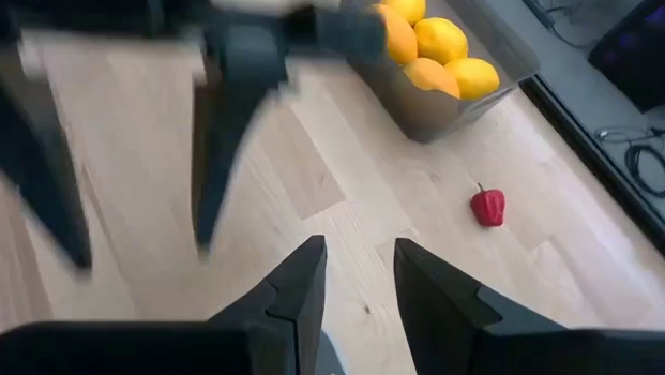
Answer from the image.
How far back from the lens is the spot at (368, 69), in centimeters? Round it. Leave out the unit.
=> 38
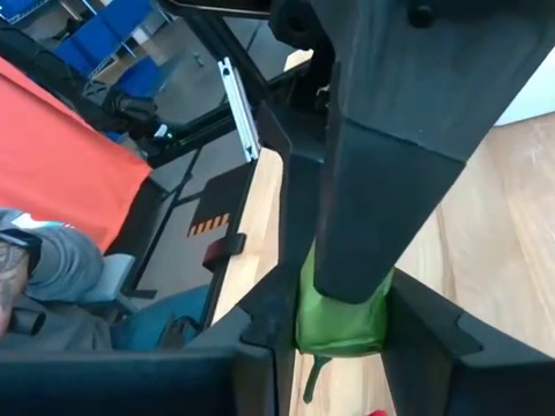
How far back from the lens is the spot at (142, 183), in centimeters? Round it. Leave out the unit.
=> 273
